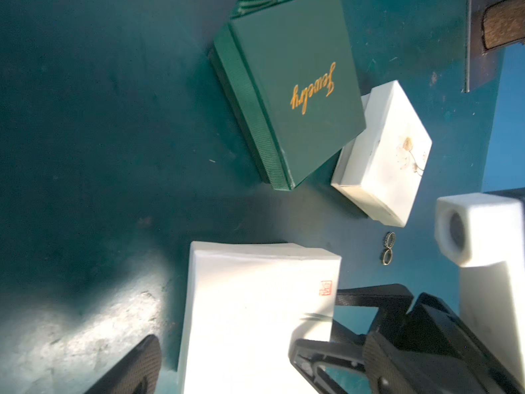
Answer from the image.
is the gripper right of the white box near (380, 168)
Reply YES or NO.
NO

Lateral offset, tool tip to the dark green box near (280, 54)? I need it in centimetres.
Best guess: 0.9 centimeters right.

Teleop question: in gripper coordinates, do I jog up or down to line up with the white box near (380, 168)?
Move the gripper up.

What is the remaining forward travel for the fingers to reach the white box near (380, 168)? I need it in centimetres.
About 11.0 centimeters along the axis.

